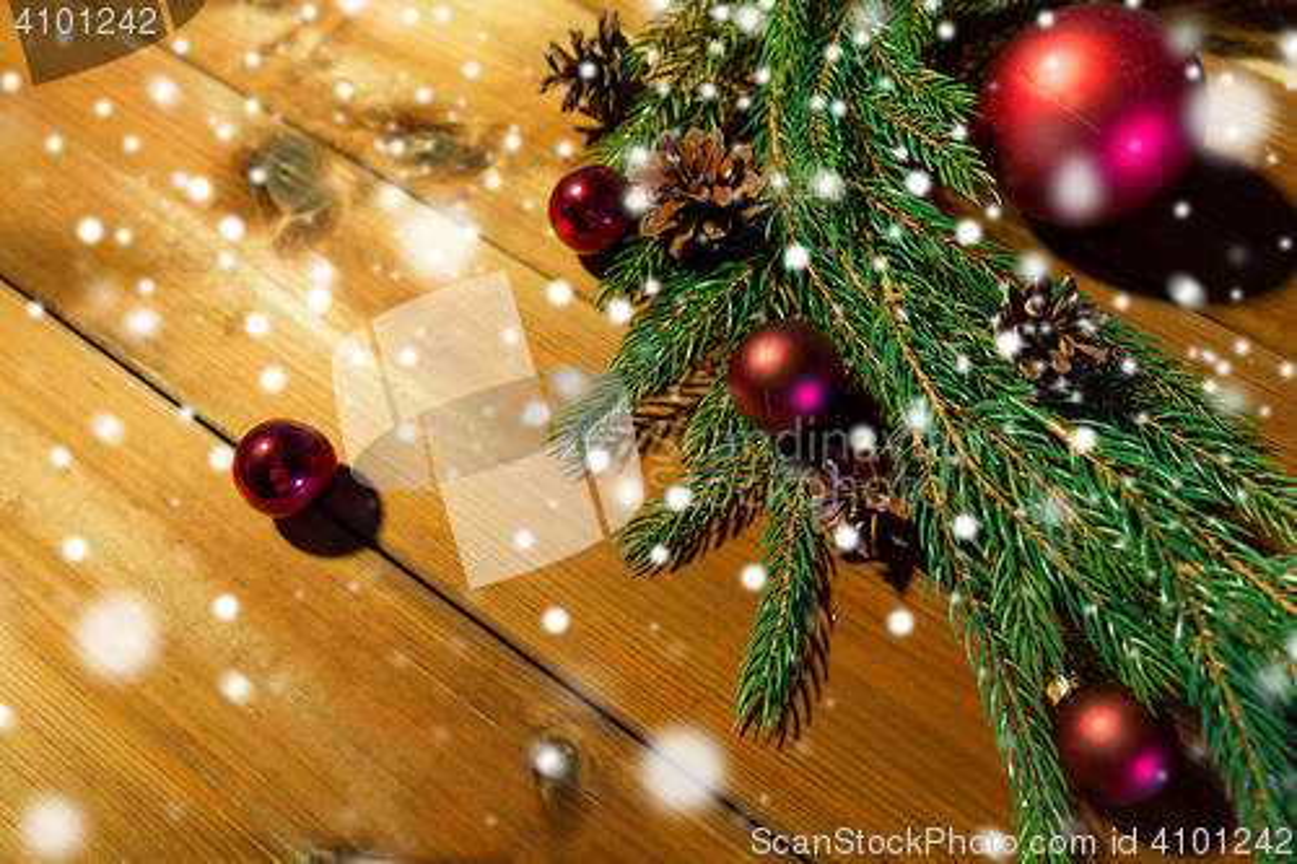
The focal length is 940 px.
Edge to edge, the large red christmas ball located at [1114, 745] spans 0.03 m.
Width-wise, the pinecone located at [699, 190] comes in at 0.03 m.
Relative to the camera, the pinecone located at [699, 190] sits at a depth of 0.27 m.
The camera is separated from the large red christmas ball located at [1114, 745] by 0.24 m.
